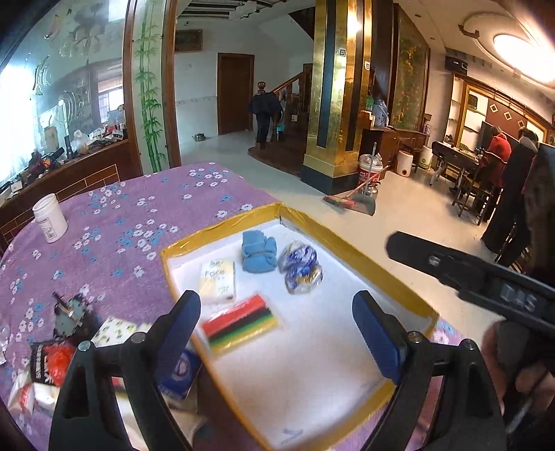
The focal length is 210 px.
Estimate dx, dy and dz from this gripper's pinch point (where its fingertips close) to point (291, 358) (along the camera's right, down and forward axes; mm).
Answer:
(17, 102, 73)

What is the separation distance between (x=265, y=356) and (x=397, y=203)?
251.8 cm

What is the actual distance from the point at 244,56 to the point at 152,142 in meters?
4.42

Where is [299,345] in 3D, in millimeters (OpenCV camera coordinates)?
(26, 127, 217)

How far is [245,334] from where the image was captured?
0.700 feet

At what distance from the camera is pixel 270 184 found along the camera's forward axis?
235.2 centimetres

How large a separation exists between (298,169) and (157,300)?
8.135 ft

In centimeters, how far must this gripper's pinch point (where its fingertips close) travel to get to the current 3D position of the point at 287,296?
15.1

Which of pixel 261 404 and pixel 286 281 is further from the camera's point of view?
pixel 286 281

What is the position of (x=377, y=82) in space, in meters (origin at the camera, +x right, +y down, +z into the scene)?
(1.400, -2.095, 2.152)

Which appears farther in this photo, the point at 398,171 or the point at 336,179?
the point at 398,171

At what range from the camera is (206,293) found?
251 millimetres

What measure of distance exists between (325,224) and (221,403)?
170.1cm

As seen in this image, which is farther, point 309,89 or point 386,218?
point 309,89

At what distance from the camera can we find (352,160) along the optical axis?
7.096 feet

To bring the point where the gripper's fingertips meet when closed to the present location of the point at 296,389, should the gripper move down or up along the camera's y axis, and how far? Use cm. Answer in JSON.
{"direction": "down", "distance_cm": 12.4}

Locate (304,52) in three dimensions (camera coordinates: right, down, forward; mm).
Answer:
(694, -4487, 3828)

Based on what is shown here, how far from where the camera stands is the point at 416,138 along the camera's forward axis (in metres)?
3.39

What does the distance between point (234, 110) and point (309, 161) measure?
10.941 feet

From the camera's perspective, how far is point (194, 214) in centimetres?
43.9

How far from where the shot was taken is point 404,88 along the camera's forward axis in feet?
8.10

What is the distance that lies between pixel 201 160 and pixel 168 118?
2.12 meters

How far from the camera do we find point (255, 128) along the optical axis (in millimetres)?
4868

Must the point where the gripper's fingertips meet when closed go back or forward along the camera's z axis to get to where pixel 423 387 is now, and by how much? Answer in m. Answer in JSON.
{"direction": "back", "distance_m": 0.088}

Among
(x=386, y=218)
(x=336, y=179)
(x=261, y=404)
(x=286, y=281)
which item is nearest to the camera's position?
(x=261, y=404)

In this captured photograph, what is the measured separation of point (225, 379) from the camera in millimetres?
181

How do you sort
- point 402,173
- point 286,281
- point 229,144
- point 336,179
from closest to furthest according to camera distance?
point 286,281, point 336,179, point 402,173, point 229,144
